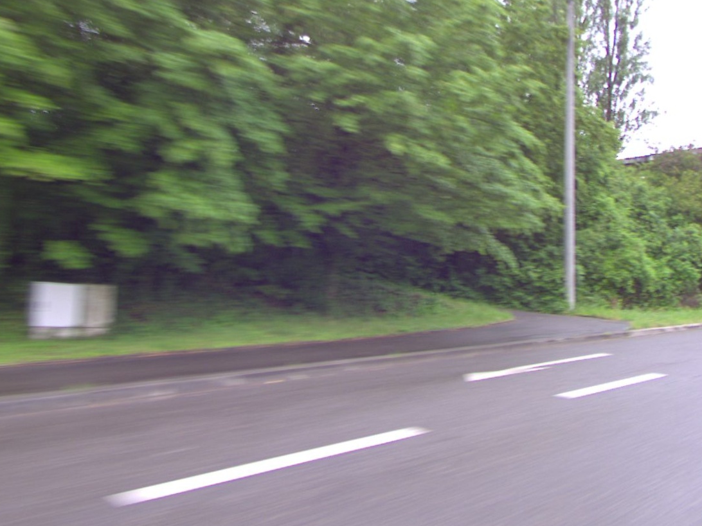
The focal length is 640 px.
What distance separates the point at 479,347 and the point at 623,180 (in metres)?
19.6

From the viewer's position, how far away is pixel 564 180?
25912mm

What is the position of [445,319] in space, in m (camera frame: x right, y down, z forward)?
(2.44, 1.42, 16.75)

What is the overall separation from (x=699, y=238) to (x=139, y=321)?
898 inches

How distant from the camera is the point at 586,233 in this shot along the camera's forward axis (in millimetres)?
25510

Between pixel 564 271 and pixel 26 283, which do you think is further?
pixel 564 271

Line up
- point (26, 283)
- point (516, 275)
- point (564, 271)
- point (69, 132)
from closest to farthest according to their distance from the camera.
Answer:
point (26, 283) → point (69, 132) → point (564, 271) → point (516, 275)

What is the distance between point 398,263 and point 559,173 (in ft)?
24.5

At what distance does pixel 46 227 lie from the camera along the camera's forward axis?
41.5ft

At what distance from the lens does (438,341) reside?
13184 millimetres

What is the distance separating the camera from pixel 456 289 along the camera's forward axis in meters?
25.4

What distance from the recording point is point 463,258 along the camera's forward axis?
26899mm

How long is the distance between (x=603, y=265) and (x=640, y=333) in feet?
26.5

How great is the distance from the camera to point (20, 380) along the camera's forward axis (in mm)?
7613

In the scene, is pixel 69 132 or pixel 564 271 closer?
pixel 69 132

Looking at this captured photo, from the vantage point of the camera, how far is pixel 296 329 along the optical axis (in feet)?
43.7

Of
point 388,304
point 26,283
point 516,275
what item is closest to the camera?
point 26,283

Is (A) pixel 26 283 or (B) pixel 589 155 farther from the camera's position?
(B) pixel 589 155

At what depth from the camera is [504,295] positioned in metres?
25.0

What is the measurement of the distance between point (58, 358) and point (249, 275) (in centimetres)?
748

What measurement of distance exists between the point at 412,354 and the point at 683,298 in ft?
63.6

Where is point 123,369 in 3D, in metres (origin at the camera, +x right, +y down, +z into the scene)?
(-3.15, 1.42, 8.64)

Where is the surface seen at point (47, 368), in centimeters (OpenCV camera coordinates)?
(-422, 141, 860)
